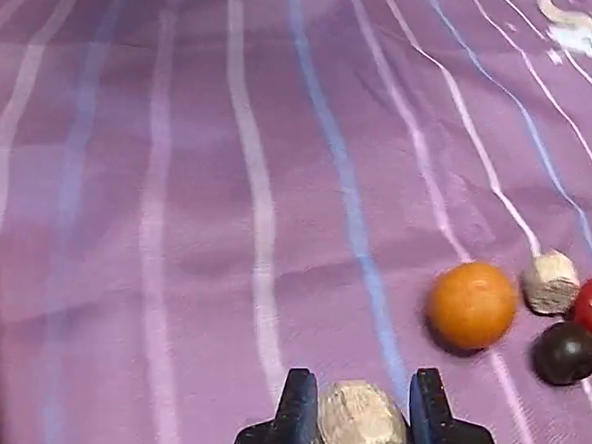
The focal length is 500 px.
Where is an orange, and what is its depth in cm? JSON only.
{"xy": [471, 304], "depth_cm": 18.3}
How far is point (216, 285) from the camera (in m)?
0.190
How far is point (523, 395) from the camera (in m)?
0.190
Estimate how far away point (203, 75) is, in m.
0.261
